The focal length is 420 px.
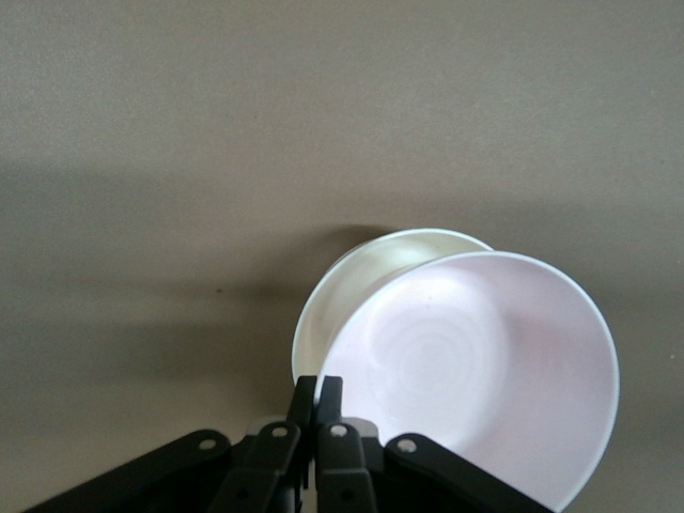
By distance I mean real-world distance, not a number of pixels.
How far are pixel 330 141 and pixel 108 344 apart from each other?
0.508 ft

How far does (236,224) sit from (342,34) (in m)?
0.105

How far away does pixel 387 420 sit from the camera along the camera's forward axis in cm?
19.1

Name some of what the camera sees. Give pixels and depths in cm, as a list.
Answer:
- white bowl (353, 284): 19.0 cm
- pink bowl (469, 364): 19.7 cm

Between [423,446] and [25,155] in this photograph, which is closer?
[423,446]

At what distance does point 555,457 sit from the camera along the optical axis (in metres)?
0.167

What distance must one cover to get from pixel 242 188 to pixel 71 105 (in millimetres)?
83

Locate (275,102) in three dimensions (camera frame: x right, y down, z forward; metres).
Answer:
(-0.034, -0.076, 0.197)

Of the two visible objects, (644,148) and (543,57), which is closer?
(543,57)

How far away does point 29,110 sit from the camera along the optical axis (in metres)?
0.183

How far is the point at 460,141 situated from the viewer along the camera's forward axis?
215 millimetres

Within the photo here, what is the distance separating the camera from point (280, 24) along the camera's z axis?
0.190m

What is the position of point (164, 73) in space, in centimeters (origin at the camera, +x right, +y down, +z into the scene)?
(-8.3, -8.6, 18.8)

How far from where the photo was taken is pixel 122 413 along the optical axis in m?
0.223

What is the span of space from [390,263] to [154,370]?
0.139m

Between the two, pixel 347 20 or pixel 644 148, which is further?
pixel 644 148

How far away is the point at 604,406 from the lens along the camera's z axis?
0.159 meters

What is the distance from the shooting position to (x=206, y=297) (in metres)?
0.215
